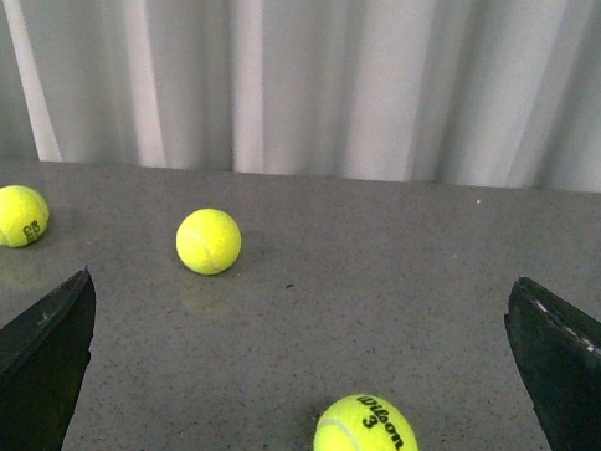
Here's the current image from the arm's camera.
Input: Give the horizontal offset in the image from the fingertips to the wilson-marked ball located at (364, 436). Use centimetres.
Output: Right 6.0 centimetres.
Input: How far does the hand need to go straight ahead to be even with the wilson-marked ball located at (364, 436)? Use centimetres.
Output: 10.6 centimetres.
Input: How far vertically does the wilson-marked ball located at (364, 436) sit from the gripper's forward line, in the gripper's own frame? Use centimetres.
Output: Down 21.9 centimetres.
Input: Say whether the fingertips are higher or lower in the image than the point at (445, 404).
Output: Higher.
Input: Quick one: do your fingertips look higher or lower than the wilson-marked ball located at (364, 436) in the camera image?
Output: Higher.
